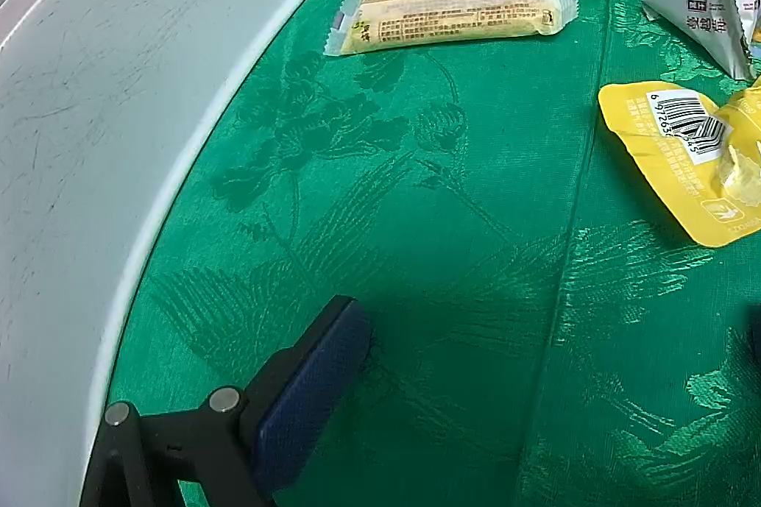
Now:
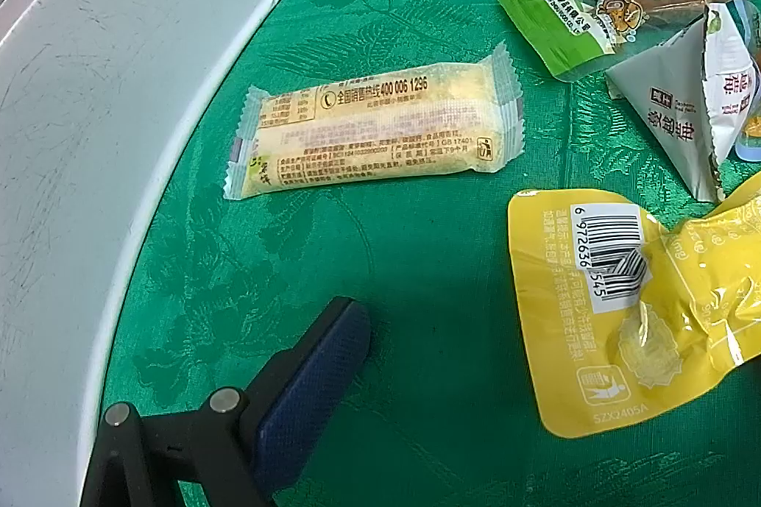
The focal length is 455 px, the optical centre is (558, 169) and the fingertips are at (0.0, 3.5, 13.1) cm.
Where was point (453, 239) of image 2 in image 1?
[520, 76]
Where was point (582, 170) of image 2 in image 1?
[618, 42]
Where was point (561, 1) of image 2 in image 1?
out of view
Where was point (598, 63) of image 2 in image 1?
out of view
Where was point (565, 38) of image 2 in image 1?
out of view
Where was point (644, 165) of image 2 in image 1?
[665, 43]
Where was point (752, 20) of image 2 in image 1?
out of view
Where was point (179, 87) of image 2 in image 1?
[266, 1]
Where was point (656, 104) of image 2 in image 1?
[693, 11]
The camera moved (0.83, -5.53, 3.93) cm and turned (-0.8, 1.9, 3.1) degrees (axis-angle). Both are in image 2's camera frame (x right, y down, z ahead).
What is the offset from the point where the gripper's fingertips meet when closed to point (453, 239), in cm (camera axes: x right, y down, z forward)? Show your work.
Same point in image 1: (520, 76)
Lens distortion: small
With the camera's turn undone = (520, 76) rotated by (0.8, -1.9, -3.1) degrees = (499, 72)
Parallax in y = 72 - 239 = -167 px
Pixels from centre = 72 - 169 = -97 px
Depth = (focal length * move down - pixels from centre * move ahead) / parallax = (455 * (-5.53) - (-97) * 3.93) / (-167) = (-2516.15 - (-381.21)) / (-167) = -2134.94 / (-167) = 12.8 cm
Right of the camera = (x - centre x) * depth / focal length = (453 - 558) * 12.8 / 455 = -3.0 cm
Down from the camera = (y - centre y) * depth / focal length = (239 - 169) * 12.8 / 455 = 2.0 cm
From the fingertips = (right, down, depth) - fingertips = (-3.0, 2.0, 12.8) - (0.0, 3.5, 13.1) = (-3.0, -1.5, -0.3) cm
Would closing now pinch that exact spot? maybe
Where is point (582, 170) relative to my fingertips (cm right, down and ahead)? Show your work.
Same point in image 1: (618, 42)
Lens distortion: small
With the camera's turn undone = (618, 42) rotated by (0.8, -1.9, -3.1) degrees = (596, 33)
Parallax in y = 33 - 170 = -137 px
Pixels from centre = 33 - 169 = -136 px
Depth = (focal length * move down - pixels from centre * move ahead) / parallax = (455 * (-5.53) - (-136) * 3.93) / (-137) = (-2516.15 - (-534.48)) / (-137) = -1981.67 / (-137) = 14.5 cm
Right of the camera = (x - centre x) * depth / focal length = (582 - 558) * 14.5 / 455 = 0.8 cm
Down from the camera = (y - centre y) * depth / focal length = (170 - 169) * 14.5 / 455 = 0.0 cm
From the fingertips = (right, down, depth) - fingertips = (0.8, 0.0, 14.5) - (0.0, 3.5, 13.1) = (0.8, -3.5, 1.4) cm
Would closing now pinch that exact spot? no
